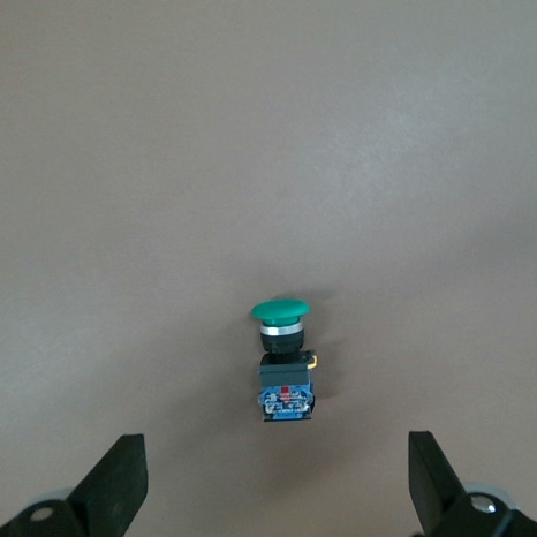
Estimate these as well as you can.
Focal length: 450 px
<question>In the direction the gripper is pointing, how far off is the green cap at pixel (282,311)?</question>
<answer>About 13.0 cm.</answer>
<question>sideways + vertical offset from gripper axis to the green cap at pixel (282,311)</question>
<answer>0.3 cm left; 2.3 cm up.</answer>
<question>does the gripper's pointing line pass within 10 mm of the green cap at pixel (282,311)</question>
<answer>no</answer>
